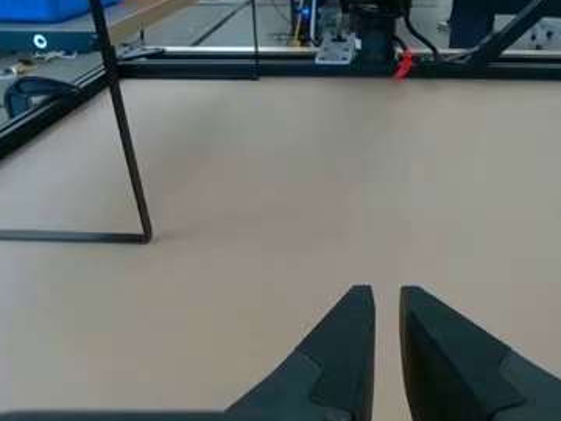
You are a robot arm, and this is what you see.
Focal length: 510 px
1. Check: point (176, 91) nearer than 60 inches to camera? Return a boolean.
True
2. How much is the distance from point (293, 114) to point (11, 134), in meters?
Roughly 0.303 meters.
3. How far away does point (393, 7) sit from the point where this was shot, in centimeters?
Roughly 67.3 centimeters.
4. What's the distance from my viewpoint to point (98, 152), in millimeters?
Roughly 545 millimeters.
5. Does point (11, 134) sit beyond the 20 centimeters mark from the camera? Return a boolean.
True
